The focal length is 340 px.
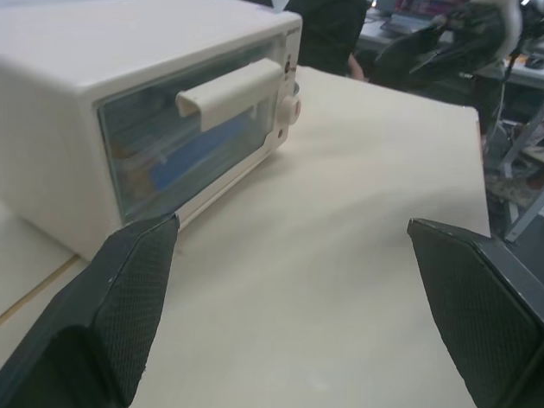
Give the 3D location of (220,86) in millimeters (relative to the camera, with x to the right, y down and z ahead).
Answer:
(-39, -88, 256)

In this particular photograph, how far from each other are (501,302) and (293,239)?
0.300 meters

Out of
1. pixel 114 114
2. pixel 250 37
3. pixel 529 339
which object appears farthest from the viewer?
pixel 250 37

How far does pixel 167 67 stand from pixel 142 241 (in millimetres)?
184

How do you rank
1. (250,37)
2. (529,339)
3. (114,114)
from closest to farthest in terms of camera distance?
(529,339), (114,114), (250,37)

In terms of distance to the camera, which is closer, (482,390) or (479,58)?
(482,390)

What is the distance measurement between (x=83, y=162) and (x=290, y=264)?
204 mm

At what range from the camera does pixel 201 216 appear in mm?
375

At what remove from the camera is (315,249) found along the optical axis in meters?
0.353

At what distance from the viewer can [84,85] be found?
0.594ft

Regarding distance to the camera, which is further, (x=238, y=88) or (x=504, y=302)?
(x=238, y=88)

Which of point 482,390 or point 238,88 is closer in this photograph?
point 482,390

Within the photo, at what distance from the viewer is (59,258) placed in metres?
0.314

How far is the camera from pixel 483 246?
0.073m

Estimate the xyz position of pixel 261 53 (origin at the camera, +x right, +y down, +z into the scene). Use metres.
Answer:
(-0.010, -0.144, 0.324)

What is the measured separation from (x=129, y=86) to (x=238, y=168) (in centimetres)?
17.6

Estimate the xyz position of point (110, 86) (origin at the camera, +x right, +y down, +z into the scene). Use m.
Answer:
(-0.092, -0.067, 0.192)

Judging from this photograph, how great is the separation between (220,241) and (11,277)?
7.36 inches

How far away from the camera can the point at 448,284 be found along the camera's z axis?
81mm

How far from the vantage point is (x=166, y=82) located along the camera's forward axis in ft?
0.748

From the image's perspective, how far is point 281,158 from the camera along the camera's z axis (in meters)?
0.478

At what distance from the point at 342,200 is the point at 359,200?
2.2 cm

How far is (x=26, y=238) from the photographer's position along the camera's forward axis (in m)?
0.327
